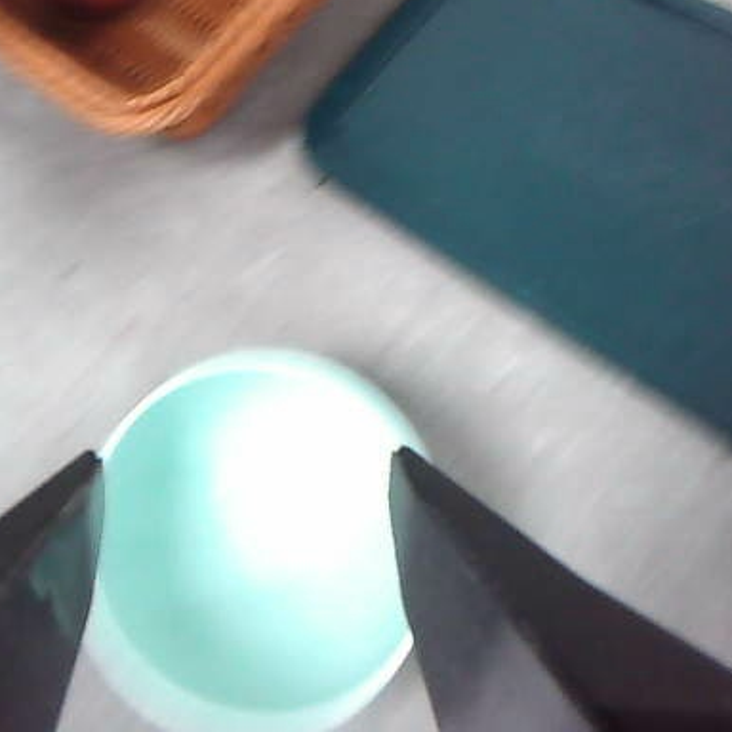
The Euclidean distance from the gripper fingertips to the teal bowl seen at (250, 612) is 8.2 in.
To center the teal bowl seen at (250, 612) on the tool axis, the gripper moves 0.1 in right and 6.0 in down.
